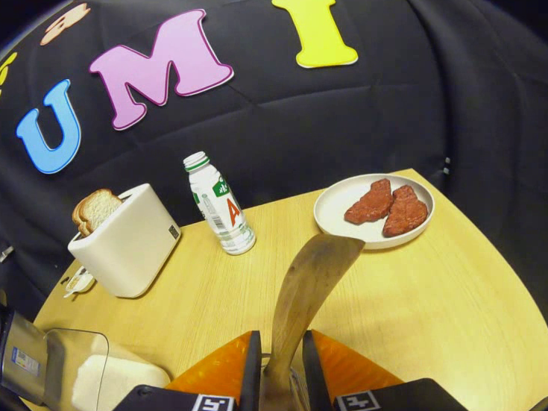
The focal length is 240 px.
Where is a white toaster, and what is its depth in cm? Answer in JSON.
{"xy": [127, 245], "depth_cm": 37.4}
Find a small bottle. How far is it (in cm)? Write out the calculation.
Pixel: (216, 204)
Endpoints: (201, 212), (233, 195)
Apparent span = √((233 - 201)² + (212 - 195)²) = 36 px
Physical span ≈ 5.8 cm
Distance from the camera = focal length · physical span / apparent span = 240 · 5.8 / 36 = 38.7 cm
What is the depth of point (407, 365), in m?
0.164
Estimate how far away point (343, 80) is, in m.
0.465
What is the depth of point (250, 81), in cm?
46.2
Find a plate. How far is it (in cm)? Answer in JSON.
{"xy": [353, 230], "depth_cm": 35.0}
